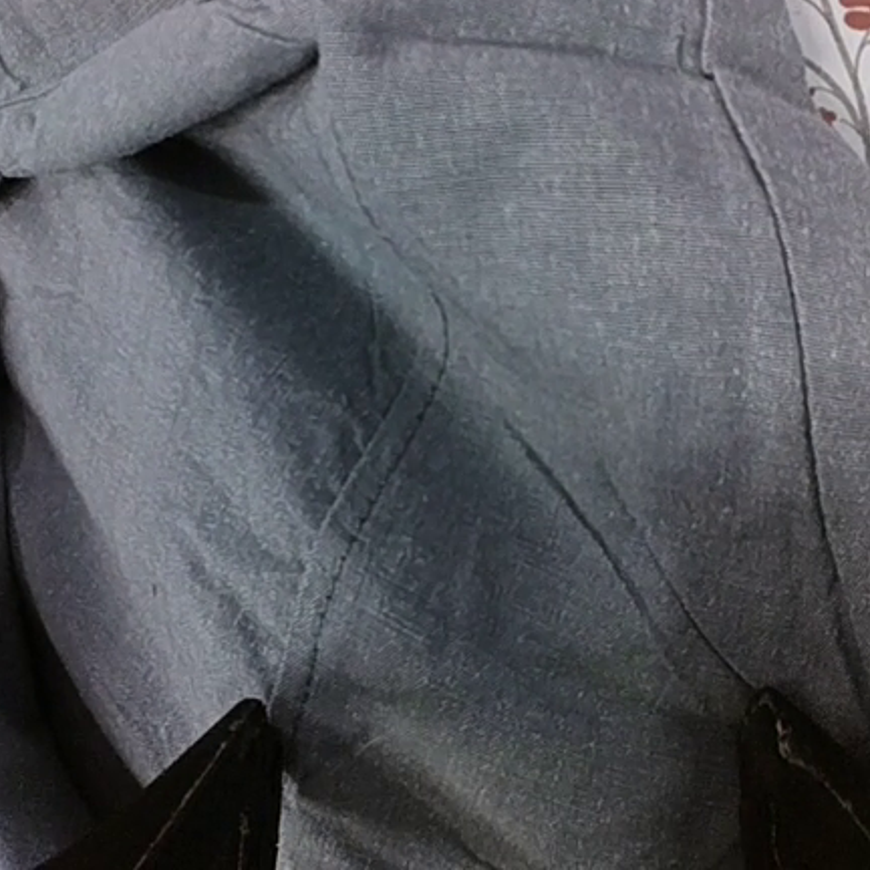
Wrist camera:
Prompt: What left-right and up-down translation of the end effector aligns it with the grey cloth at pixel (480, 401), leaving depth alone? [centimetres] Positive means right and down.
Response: (-0.4, -4.1)

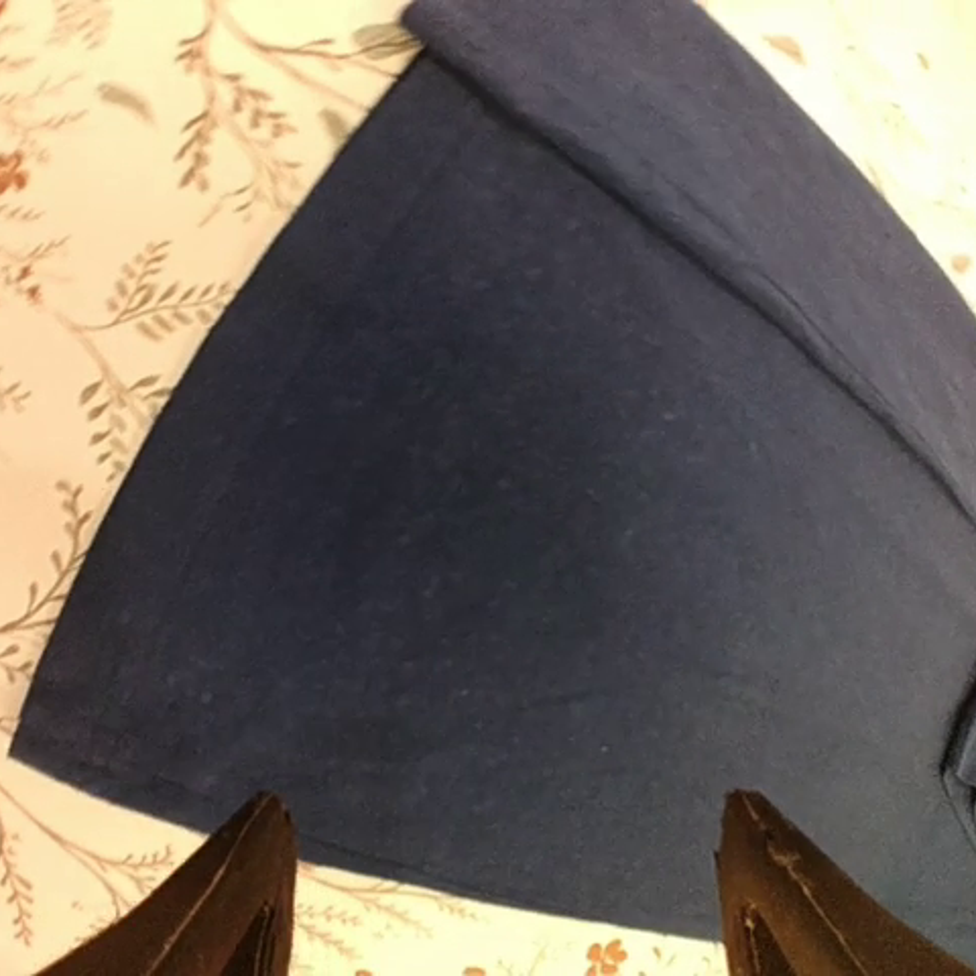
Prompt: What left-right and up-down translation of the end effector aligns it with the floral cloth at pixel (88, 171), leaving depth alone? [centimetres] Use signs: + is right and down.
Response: (-11.3, -9.7)

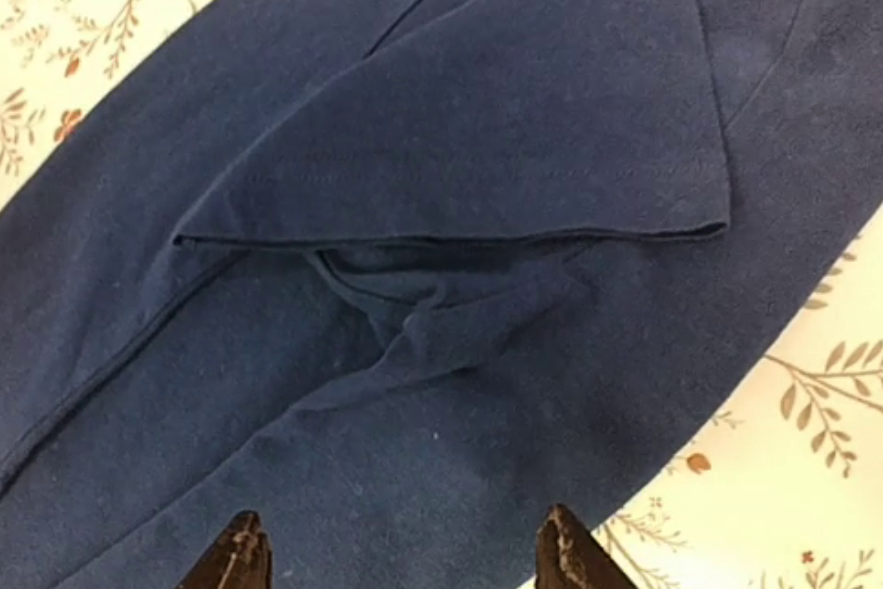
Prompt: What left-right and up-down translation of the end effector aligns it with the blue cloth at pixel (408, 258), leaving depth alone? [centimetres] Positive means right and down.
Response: (0.3, -0.2)

